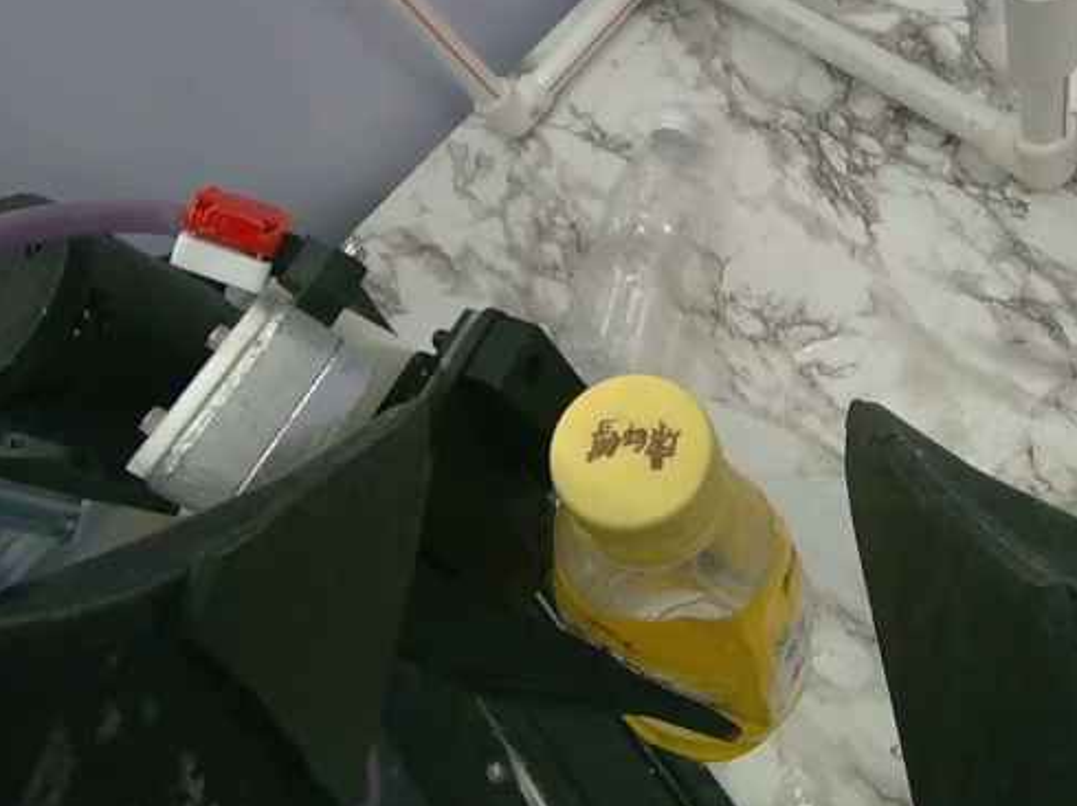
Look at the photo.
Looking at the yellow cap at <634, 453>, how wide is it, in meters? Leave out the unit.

0.028

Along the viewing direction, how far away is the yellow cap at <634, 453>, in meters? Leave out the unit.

0.149

